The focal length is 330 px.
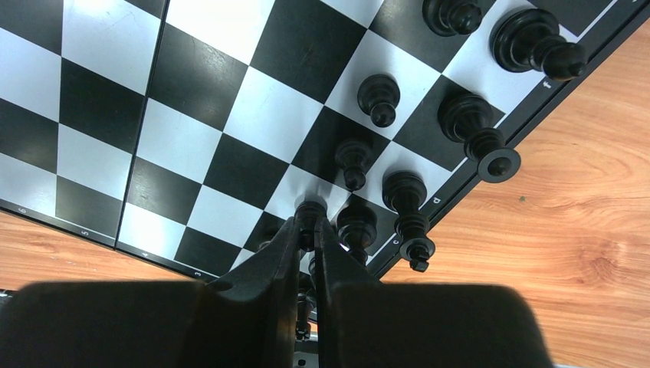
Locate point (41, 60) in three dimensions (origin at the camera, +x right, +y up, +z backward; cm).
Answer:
(-10.8, 4.6, -12.5)

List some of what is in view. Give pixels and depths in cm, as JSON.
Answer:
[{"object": "board", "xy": [195, 73], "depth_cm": 12.5}, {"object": "black pawn", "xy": [310, 208], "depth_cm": 15.6}]

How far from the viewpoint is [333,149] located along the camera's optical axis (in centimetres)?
14.0

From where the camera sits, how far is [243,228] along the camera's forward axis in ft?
0.562

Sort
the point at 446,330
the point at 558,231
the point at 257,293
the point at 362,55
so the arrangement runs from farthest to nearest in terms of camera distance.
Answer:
the point at 558,231 > the point at 362,55 > the point at 257,293 > the point at 446,330

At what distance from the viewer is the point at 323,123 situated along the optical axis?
13.3 cm

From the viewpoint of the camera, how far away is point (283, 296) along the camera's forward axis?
3.33 inches

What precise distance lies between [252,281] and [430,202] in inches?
4.05

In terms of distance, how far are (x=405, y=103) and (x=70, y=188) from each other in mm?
165

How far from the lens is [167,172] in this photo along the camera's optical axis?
0.153m

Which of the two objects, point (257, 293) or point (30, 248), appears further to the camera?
point (30, 248)

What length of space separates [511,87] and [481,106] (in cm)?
1.5

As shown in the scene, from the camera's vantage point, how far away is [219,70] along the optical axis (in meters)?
0.123

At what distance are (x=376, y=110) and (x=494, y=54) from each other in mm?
45

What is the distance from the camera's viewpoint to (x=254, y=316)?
0.051 metres

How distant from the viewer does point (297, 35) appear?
0.115m

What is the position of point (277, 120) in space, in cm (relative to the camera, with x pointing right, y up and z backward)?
(-1.8, 2.5, -13.4)

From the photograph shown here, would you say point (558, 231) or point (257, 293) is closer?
point (257, 293)
